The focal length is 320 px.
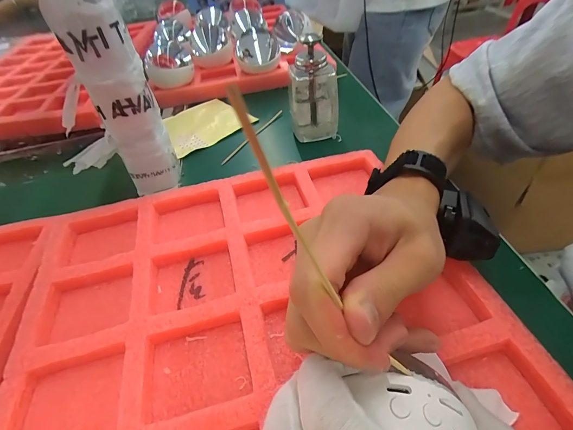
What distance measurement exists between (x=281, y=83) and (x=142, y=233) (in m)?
0.390

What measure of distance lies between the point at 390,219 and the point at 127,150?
0.964ft

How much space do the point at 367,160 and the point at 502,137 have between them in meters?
0.132

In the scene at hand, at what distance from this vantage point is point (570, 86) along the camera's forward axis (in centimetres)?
25.6

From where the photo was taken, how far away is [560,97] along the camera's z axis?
10.48 inches

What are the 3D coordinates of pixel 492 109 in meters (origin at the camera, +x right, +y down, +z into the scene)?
(0.199, -0.102, 0.308)

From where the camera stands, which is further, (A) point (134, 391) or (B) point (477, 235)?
(B) point (477, 235)

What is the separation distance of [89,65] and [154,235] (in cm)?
15.5

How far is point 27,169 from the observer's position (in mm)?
476

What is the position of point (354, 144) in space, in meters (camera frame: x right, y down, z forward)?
(0.147, -0.153, 0.688)

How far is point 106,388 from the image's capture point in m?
0.210

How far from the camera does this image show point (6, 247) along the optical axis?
328 millimetres

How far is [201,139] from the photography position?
1.506ft

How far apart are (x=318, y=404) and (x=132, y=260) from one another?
21.1cm

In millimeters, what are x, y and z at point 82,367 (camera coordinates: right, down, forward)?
(-141, 105, 219)

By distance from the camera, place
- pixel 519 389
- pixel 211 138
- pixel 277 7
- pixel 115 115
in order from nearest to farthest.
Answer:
pixel 519 389, pixel 115 115, pixel 211 138, pixel 277 7

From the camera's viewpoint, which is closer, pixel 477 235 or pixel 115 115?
pixel 477 235

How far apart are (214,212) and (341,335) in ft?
0.754

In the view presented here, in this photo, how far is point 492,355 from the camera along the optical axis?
202 millimetres

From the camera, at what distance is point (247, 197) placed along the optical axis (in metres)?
0.330

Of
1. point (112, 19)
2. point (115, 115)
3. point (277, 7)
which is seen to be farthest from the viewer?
point (277, 7)

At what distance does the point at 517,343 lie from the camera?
19.3 centimetres

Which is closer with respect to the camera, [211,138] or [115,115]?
[115,115]
